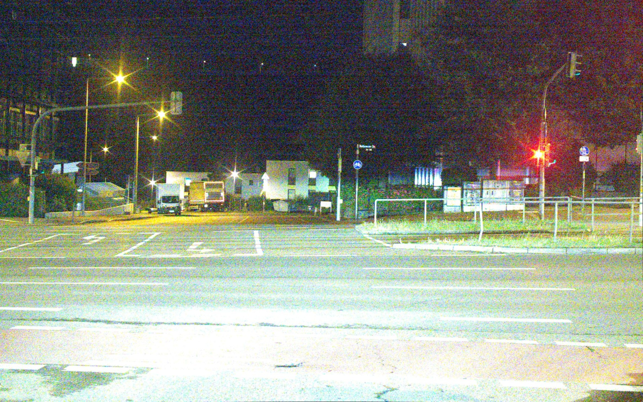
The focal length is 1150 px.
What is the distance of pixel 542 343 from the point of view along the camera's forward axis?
11.7m

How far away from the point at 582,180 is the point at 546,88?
843 cm

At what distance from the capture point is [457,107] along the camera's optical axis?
171 ft

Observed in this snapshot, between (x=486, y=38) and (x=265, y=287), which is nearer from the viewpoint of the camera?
(x=265, y=287)

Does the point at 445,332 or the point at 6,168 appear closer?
the point at 445,332

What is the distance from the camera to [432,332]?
494 inches

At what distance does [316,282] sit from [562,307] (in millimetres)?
4335

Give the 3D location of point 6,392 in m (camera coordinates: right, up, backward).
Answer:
(-2.29, -1.42, -8.39)

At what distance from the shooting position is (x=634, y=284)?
17947 millimetres

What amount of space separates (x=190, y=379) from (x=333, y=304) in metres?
5.91

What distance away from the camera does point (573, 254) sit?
2306 centimetres

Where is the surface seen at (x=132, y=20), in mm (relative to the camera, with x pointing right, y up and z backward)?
(-4527, 4256, -27852)

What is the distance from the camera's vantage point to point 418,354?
10.7 meters

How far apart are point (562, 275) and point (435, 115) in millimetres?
39953

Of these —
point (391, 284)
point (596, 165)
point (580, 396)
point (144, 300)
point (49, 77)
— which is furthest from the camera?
point (49, 77)

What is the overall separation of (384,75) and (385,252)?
34.5 meters

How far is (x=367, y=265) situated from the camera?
21061 millimetres

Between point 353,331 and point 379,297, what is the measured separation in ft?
11.3

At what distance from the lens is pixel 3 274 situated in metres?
19.3

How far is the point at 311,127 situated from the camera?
79.8 metres

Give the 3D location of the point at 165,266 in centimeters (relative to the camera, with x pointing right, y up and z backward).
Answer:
(-275, -124, -2046)

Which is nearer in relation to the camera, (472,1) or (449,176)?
(472,1)

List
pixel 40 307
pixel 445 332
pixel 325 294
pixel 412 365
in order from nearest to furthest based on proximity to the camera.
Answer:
pixel 412 365 → pixel 445 332 → pixel 40 307 → pixel 325 294
